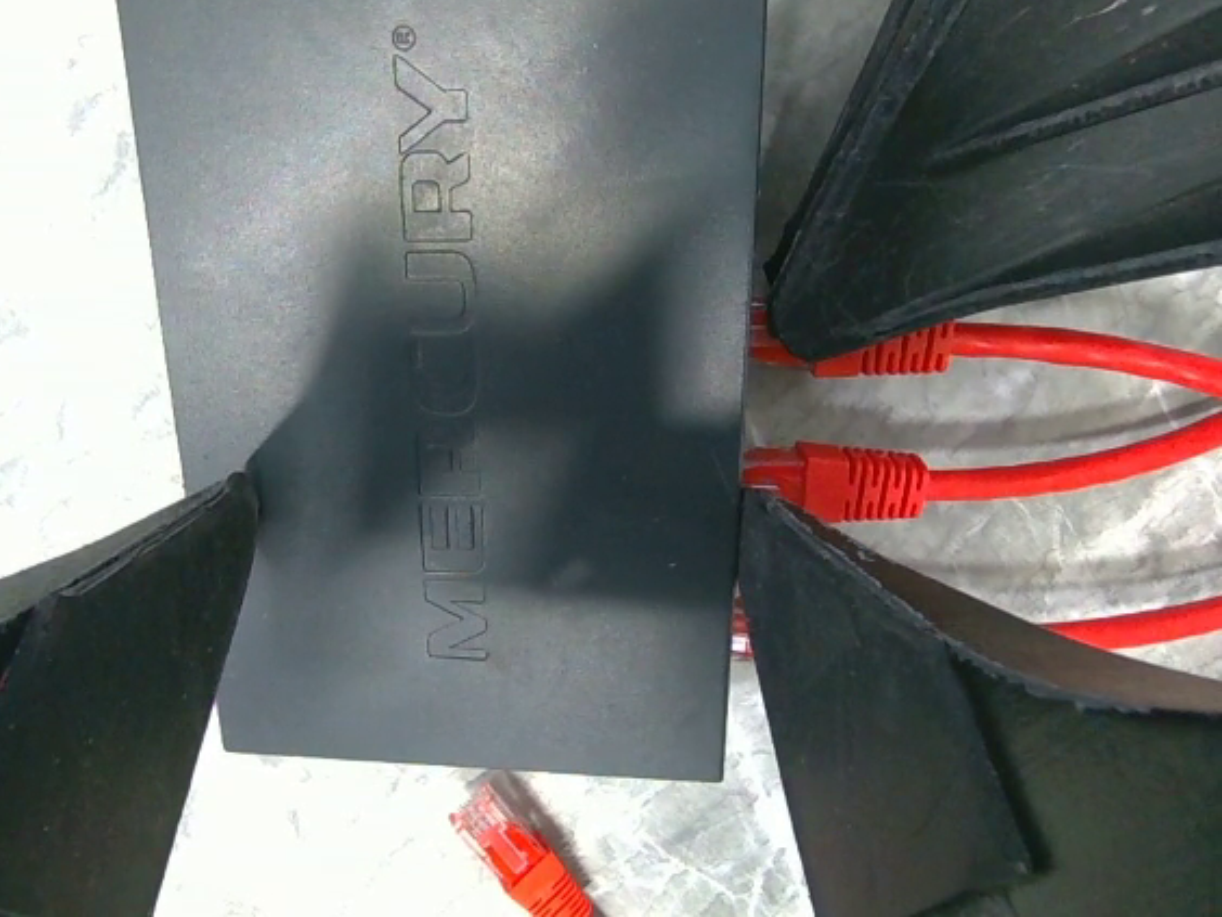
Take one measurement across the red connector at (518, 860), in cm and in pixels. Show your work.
True size ≈ 1.3 cm
Edge pixels: (498, 877), (545, 839)
Size in pixels = √((545 - 498)² + (877 - 839)²) = 60 px
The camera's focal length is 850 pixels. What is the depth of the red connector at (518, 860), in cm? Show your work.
Depth = focal length × true size / size in pixels = 850 × 1.3 / 60 = 18.4 cm
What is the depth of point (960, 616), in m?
0.088
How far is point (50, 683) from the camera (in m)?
0.087
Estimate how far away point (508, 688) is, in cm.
15.7
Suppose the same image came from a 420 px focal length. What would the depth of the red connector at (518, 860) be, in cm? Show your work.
Depth = focal length × true size / size in pixels = 420 × 1.3 / 60 = 9.1 cm
